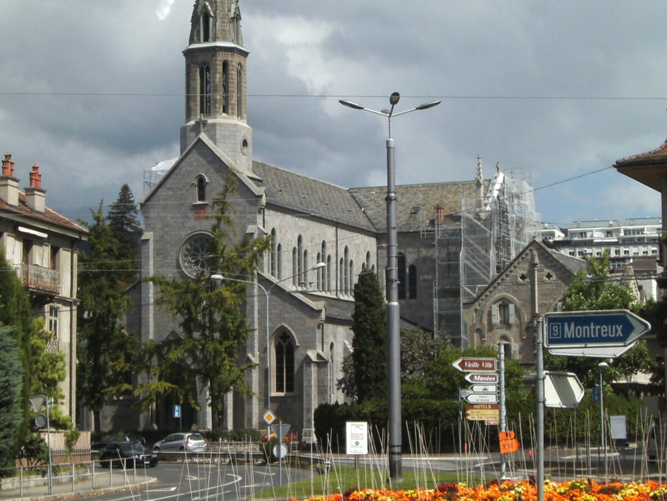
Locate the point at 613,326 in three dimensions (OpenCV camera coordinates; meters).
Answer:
(2.43, 0.66, 10.95)

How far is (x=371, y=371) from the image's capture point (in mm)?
55538

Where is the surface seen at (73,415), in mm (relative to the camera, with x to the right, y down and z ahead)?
(-10099, 6401, 48835)

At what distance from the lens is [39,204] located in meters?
49.5

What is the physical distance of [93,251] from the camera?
67011 mm

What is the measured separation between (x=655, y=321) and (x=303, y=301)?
38846 mm

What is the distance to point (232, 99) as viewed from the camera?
74414mm

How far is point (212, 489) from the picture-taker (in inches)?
1259

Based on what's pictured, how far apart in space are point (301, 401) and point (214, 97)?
18.8 metres

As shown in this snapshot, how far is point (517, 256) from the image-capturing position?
257 feet

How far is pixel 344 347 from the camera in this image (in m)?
72.9

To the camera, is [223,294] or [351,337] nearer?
[223,294]

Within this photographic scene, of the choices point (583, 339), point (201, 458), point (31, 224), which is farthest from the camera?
point (201, 458)

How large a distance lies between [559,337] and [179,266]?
2443 inches

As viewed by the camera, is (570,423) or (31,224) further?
(31,224)

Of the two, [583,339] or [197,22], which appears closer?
[583,339]

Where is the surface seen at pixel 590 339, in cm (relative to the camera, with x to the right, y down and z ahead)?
(225, 78, 1103)

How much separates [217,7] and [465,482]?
56.2m

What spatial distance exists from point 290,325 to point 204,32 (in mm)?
18431

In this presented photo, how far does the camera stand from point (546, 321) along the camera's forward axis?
1145 cm

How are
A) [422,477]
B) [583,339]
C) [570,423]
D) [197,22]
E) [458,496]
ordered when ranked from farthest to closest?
[197,22], [570,423], [422,477], [458,496], [583,339]

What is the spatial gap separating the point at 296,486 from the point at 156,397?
33245 millimetres

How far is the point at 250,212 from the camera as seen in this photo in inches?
2797
